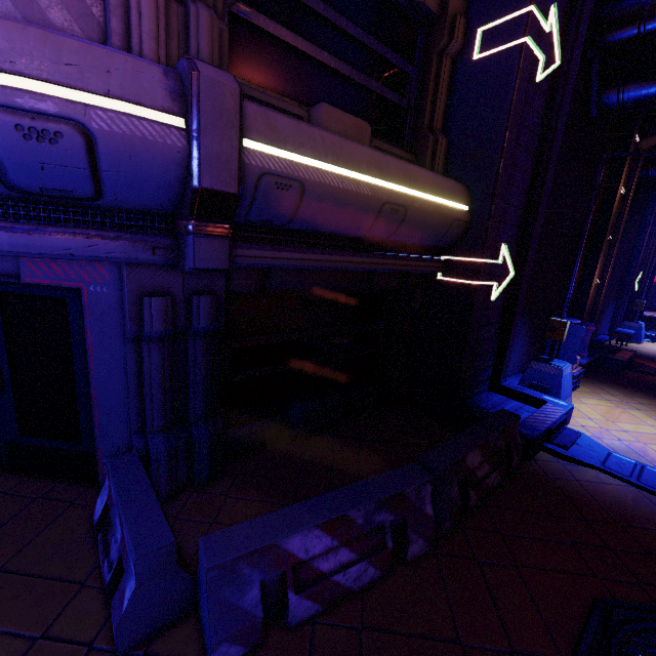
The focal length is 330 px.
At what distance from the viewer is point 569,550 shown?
3.97 meters

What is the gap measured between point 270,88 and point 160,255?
115 inches

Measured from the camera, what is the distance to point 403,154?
5.97 metres

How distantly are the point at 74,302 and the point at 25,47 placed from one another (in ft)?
7.90

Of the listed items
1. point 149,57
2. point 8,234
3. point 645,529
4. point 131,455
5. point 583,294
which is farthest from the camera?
point 583,294

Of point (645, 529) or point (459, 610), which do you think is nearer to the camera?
point (459, 610)

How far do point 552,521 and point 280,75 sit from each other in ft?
23.2

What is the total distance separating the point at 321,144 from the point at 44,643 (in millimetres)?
5291

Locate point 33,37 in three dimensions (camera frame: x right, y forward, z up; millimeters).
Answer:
(-2058, 2291, 2030)

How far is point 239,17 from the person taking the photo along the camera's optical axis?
396cm

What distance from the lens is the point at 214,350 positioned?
14.5 ft

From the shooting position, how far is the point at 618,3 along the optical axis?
6941 millimetres

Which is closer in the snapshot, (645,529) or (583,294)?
(645,529)

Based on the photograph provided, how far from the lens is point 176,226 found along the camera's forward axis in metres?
3.18

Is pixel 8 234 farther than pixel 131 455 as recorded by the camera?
No

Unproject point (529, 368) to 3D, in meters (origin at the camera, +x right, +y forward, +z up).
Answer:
(5.09, 8.30, -1.02)

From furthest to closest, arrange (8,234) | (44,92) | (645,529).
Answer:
(645,529) > (8,234) > (44,92)

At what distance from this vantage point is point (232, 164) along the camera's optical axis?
2.99 meters

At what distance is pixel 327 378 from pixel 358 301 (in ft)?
5.37

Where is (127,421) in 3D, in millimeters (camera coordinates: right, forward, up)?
(-2446, 4004, -1145)

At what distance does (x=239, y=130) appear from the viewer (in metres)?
2.97

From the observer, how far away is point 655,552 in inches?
160

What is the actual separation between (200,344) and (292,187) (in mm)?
2220
